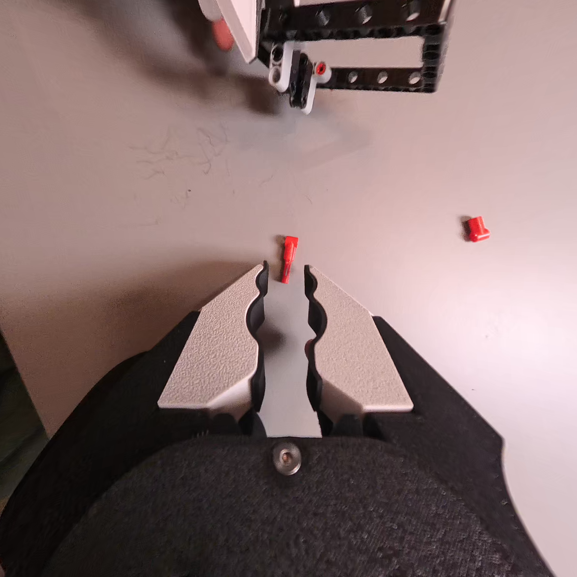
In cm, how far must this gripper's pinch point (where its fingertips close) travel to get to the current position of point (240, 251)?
3.8

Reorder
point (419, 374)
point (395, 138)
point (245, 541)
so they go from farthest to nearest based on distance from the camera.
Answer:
point (395, 138) → point (419, 374) → point (245, 541)

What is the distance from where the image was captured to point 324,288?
0.360ft

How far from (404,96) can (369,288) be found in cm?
13.0

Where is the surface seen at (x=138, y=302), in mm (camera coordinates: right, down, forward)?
(-104, 9, 168)

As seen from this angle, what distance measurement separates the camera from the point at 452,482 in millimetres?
49

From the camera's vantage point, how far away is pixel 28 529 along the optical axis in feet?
0.49

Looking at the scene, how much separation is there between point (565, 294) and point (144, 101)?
31.5 centimetres

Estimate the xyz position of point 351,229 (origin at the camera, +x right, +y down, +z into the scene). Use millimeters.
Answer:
(43, -41, 165)

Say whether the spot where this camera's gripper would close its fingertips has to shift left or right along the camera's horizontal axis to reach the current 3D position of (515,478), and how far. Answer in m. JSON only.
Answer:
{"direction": "right", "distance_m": 0.157}

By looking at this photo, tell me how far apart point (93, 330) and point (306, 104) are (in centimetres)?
20.2

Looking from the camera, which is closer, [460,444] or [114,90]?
[460,444]

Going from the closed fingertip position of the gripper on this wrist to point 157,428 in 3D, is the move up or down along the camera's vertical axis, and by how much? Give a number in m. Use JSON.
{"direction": "down", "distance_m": 0.048}

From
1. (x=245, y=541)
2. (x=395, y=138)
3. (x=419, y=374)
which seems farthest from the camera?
(x=395, y=138)

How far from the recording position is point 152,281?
6.60 inches

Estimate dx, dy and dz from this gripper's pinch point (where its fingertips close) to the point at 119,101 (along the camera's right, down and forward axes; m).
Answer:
(-0.116, -0.113, 0.013)

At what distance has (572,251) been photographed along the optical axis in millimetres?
163

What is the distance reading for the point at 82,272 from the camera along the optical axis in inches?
6.61

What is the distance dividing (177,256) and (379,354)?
0.14m

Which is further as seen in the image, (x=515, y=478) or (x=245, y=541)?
(x=515, y=478)

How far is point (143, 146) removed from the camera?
0.17 m

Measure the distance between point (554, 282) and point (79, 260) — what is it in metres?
0.33

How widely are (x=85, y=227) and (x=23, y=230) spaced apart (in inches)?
1.70

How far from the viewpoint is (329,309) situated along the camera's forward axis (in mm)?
97

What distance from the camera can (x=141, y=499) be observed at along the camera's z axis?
0.04m

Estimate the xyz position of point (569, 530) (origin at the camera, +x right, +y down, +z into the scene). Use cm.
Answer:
(19.5, 16.8, 16.8)

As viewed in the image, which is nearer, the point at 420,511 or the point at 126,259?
the point at 420,511
